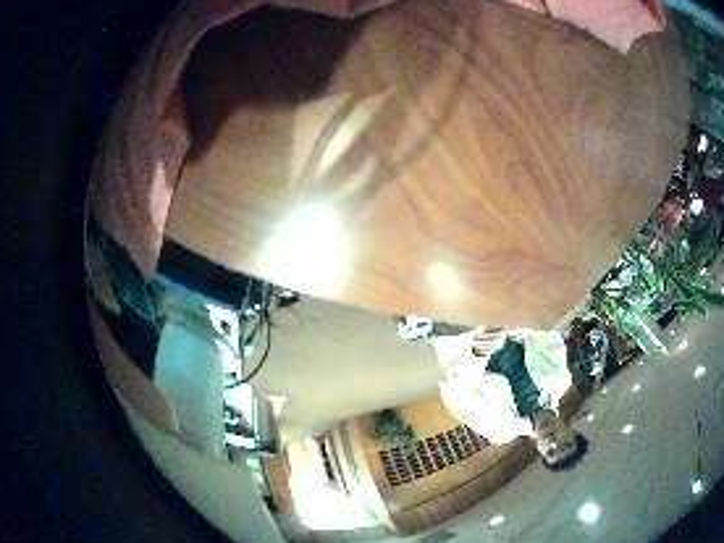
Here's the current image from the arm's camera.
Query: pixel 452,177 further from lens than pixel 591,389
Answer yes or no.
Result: no
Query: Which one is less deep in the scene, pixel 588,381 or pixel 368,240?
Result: pixel 368,240
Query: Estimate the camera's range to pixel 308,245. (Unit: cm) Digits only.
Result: 8.6
